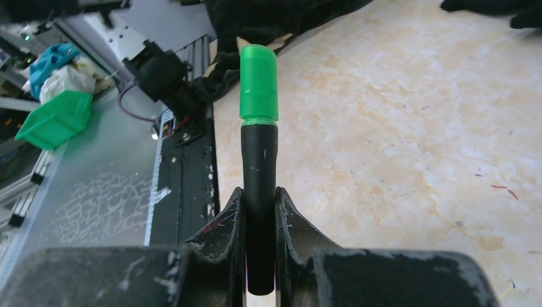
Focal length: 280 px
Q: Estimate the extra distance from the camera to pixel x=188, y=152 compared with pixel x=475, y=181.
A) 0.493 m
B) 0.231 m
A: B)
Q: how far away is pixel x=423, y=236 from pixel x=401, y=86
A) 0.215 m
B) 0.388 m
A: A)
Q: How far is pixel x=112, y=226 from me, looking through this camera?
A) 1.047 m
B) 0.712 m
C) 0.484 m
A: C)
